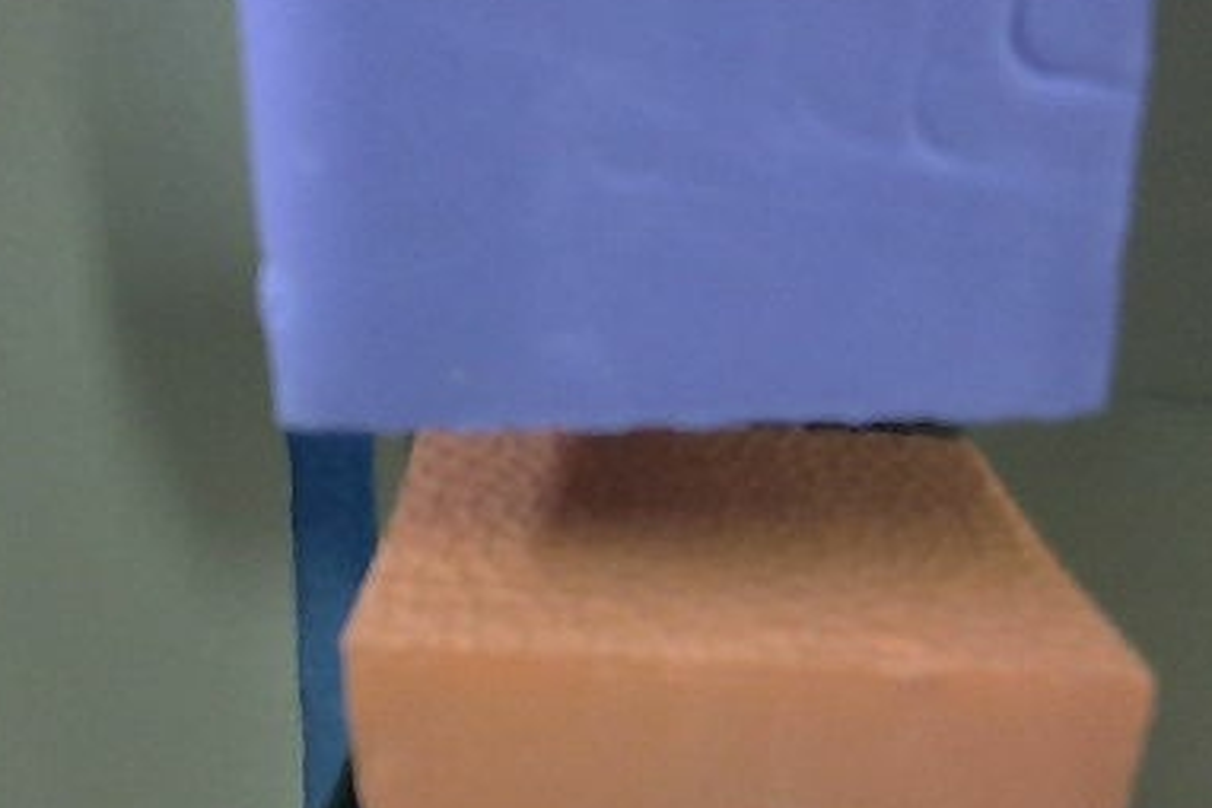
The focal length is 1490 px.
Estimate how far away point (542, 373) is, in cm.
10.2
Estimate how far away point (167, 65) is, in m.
0.16
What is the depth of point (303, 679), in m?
0.18
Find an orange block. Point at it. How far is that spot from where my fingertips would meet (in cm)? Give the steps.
Where the fingertips would meet: at (699, 740), depth ≈ 15.9 cm
Orange block: at (745, 726), depth ≈ 10.6 cm
Ahead = object depth − fingertip depth = 10.6 − 15.9 = -5.3 cm
Right of the fingertips ≈ 0.0 cm
Down from the fingertips ≈ -1.4 cm
Total distance = √(ahead² + right² + down²) = √((-5.3)² + 0.0² + (-1.4)²) = 5.5 cm
